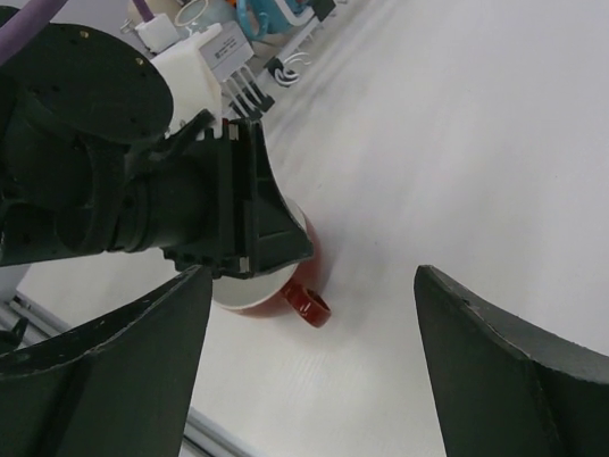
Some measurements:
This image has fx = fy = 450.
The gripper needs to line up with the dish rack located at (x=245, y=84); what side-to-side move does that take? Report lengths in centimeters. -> left 8.1 cm
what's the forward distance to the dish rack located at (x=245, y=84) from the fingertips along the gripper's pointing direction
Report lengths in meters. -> approximately 0.352 m
